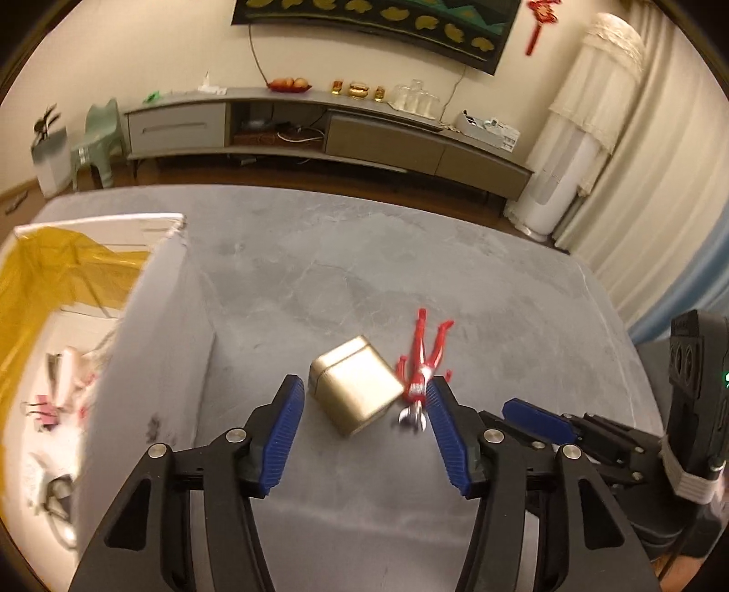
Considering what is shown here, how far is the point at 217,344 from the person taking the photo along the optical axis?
0.217m

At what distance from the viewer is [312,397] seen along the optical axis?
21.0 cm

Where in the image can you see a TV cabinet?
(319,132)

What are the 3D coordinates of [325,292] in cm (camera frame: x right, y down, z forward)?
(-3.9, -1.7, 28.1)

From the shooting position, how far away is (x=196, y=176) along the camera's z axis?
1181mm

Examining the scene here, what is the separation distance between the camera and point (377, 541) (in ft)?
0.484

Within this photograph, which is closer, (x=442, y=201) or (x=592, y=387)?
(x=592, y=387)

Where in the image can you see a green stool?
(98, 141)

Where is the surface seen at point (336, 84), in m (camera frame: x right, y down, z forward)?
(-0.151, -1.216, 1.154)

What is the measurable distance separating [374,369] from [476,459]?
121 millimetres

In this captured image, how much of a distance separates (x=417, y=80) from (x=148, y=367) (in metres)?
1.630

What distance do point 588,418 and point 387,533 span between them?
0.166 metres

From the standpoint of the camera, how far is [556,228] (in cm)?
159.6

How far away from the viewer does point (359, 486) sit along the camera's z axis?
0.173 meters

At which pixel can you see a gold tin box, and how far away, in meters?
(354,385), 0.175 meters

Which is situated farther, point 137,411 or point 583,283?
point 583,283

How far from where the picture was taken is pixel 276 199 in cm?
37.0

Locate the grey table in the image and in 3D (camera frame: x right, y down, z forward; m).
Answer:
[410,255], at (0.060, -0.068, 0.352)

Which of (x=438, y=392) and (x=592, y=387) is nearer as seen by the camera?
(x=438, y=392)

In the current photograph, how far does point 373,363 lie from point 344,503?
0.106 metres

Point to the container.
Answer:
(98, 219)

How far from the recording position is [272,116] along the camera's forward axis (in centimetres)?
125.6
